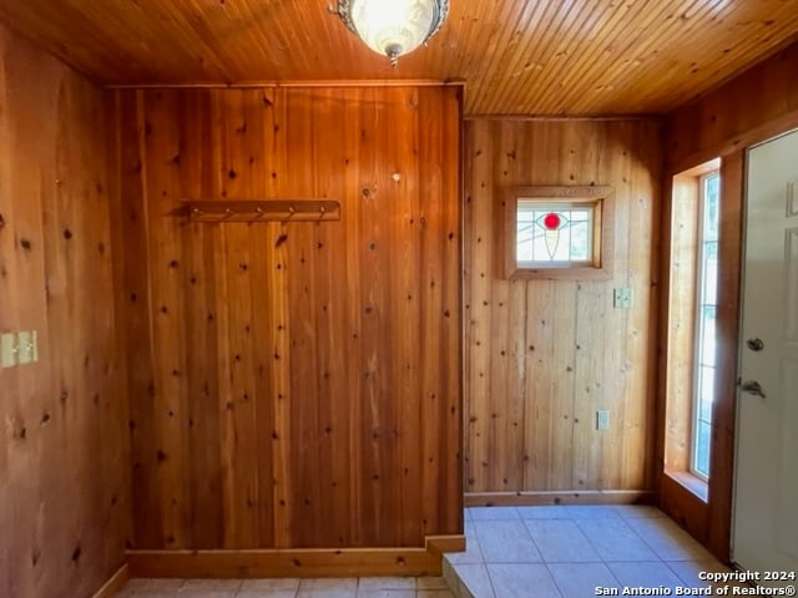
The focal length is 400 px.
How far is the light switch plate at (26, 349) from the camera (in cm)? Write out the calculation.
Edges: (26, 330), (26, 363)
Actual size ≈ 12.8 cm
Size in pixels = 363 - 330 = 33 px
Distance from the camera = focal length × actual size / size in pixels = 400 × 12.8 / 33 = 155.2 cm
